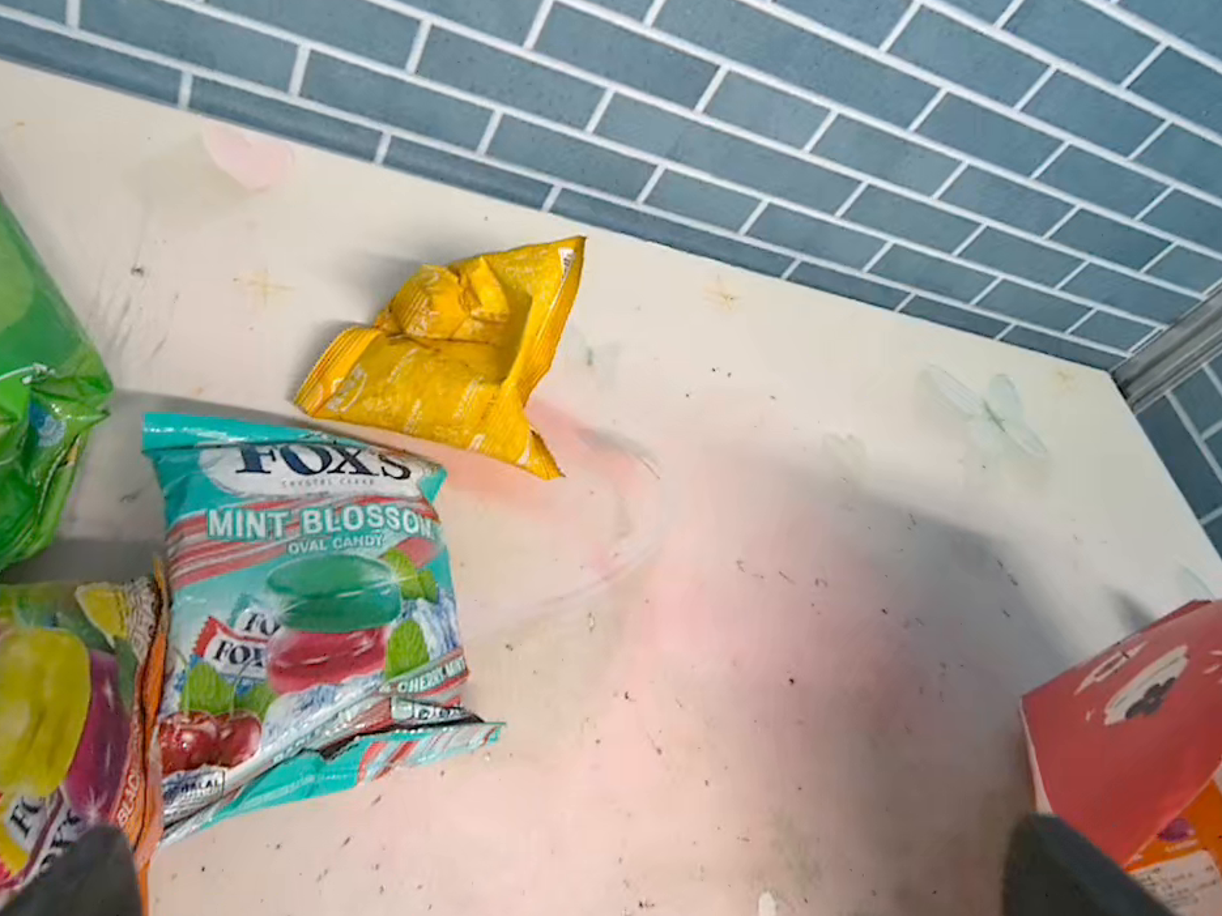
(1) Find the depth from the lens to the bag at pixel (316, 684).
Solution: I'd estimate 30.7 cm.
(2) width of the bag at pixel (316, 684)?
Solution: Around 10.5 cm across.
